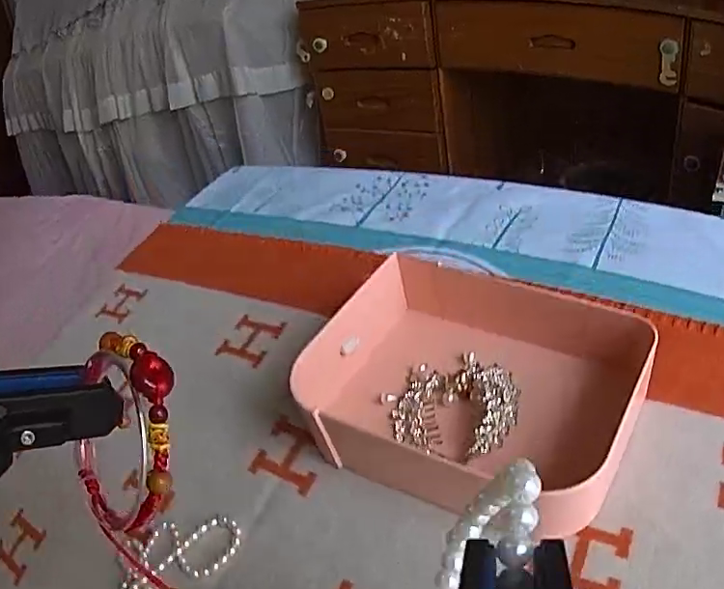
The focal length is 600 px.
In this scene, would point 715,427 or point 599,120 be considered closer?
point 715,427

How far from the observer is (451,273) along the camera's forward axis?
1.200 ft

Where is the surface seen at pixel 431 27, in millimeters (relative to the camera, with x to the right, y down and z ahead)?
(111, -554, 1130)

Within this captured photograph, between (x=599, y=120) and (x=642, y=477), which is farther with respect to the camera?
(x=599, y=120)

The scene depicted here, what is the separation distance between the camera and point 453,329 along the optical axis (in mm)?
387

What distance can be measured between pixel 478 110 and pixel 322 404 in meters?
1.137

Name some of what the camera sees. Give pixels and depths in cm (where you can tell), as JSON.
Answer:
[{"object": "white pearl bracelet", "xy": [501, 510]}, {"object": "wooden desk", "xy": [569, 56], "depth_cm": 100.7}]

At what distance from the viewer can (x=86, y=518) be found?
0.341 metres

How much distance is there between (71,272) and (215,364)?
1.996ft

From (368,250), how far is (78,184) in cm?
190.2

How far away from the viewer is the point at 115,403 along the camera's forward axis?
0.192 metres

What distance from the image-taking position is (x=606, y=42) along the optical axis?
948mm

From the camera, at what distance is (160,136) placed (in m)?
1.620

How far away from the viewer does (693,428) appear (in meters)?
0.283

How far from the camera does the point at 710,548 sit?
0.227 meters

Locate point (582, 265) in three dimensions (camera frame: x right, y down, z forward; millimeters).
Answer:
(161, -25, 416)

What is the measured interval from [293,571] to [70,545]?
16.6cm

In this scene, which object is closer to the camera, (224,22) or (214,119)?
(224,22)
